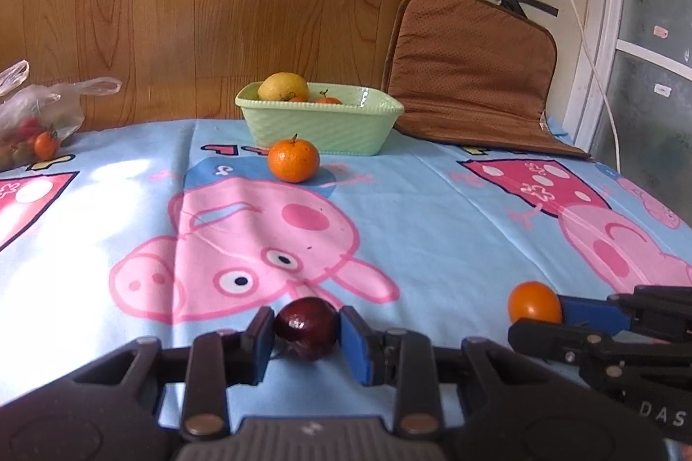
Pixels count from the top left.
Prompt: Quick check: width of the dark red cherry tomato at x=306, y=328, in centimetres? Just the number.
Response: 2.4

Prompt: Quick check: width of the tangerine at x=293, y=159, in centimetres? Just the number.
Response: 4.1

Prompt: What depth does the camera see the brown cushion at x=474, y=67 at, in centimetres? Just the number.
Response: 52.7

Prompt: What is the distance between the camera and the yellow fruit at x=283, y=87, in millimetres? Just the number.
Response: 411

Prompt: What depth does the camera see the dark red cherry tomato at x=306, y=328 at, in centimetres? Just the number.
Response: 13.7

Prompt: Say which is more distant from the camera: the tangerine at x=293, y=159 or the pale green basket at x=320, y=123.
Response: pale green basket

